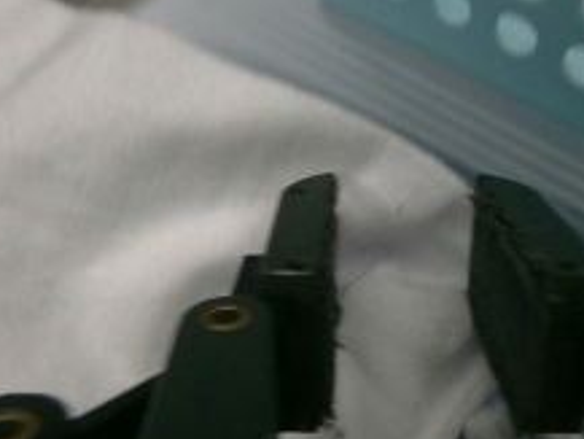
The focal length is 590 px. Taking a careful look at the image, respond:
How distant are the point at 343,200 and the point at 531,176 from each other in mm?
47

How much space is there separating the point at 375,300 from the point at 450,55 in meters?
0.064

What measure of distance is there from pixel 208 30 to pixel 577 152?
0.317 feet

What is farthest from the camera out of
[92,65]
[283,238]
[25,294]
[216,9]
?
[216,9]

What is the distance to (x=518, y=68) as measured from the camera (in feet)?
0.383

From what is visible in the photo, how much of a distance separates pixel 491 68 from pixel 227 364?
91 millimetres

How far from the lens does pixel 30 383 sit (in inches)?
4.02

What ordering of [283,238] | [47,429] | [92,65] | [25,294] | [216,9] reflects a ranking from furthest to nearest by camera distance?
[216,9] → [92,65] → [25,294] → [283,238] → [47,429]

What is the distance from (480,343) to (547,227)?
0.072 feet

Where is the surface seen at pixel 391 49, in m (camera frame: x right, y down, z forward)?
(0.025, -0.042, 0.141)

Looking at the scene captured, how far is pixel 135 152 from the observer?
0.369ft

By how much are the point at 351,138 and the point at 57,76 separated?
0.218 feet

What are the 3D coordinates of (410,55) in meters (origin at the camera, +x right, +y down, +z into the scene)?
(0.029, -0.040, 0.139)

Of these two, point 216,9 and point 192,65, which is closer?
point 192,65

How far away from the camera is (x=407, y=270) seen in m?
0.097

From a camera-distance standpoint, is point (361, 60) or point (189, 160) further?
point (361, 60)

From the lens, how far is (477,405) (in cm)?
8.6

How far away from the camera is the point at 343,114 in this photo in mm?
107

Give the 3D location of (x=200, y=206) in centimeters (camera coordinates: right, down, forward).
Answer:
(-1.6, -0.3, 11.0)

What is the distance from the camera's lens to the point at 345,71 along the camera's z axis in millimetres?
141

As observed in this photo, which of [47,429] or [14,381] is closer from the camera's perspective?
[47,429]

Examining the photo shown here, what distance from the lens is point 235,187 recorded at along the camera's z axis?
0.363 feet

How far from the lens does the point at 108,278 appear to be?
106 mm
